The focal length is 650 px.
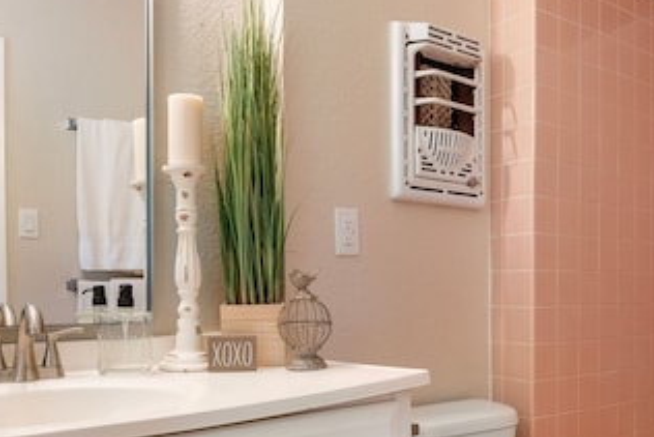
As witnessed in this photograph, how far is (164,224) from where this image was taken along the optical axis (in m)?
1.47

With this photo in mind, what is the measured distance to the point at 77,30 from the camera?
139 cm

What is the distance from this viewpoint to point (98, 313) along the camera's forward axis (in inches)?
52.0

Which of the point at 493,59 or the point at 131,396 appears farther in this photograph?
the point at 493,59

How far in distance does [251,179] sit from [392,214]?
1.55 feet

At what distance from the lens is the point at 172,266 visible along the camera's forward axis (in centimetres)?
146

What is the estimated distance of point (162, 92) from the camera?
150cm

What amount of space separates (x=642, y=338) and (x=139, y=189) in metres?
1.72

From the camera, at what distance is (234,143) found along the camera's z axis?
1453mm

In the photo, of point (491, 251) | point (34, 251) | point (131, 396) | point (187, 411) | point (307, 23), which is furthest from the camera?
point (491, 251)

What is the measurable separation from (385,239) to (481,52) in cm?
65

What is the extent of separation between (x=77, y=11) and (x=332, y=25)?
2.03 feet

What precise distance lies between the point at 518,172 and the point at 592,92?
408 mm

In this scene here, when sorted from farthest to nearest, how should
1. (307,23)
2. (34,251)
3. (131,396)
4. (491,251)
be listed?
(491,251), (307,23), (34,251), (131,396)

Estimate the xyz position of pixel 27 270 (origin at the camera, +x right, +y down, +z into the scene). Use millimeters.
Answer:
(-605, 105, 1263)

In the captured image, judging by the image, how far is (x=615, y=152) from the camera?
2.19m

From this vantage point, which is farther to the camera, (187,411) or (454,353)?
(454,353)

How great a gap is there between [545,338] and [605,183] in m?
0.58

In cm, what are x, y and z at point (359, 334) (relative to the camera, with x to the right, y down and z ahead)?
(8, 30, 164)

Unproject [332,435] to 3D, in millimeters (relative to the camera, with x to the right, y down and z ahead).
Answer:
(7, 343, 985)

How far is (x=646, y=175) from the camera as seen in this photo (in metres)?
2.31

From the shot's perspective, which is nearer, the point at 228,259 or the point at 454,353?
the point at 228,259

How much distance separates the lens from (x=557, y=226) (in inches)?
76.8
